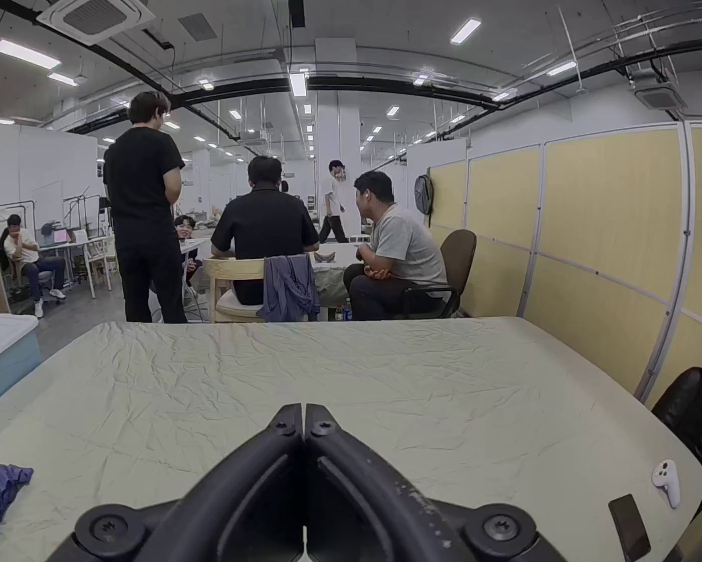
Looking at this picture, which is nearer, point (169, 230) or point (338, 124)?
point (169, 230)

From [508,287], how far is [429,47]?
7.108 m

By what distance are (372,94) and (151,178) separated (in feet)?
22.305

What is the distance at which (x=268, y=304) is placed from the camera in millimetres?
1240

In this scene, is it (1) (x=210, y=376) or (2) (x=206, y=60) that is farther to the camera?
(2) (x=206, y=60)

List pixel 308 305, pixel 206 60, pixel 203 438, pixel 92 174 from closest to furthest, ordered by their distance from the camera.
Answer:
pixel 203 438, pixel 308 305, pixel 92 174, pixel 206 60

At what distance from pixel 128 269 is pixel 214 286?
49.9 centimetres

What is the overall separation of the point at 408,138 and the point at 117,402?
27.952ft

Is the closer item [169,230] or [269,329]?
[269,329]

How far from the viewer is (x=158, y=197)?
1.164m

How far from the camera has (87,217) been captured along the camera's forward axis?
353.7 cm

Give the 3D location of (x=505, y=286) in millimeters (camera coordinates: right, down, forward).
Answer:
(1092, 35, 1839)

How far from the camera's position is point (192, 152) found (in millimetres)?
6625

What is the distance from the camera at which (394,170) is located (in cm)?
744.8

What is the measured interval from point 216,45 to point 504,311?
7598mm

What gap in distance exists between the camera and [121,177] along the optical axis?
3.394 ft

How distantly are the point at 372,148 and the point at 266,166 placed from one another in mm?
6819

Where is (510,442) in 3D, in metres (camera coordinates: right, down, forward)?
(0.368, 0.350, 0.511)

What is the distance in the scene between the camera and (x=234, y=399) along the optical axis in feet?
2.099

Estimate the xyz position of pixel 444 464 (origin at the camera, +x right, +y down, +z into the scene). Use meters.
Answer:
(0.198, 0.359, 0.475)

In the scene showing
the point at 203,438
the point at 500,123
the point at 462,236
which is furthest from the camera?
the point at 500,123

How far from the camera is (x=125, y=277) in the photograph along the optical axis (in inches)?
47.21

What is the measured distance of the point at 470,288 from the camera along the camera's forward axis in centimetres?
230.9
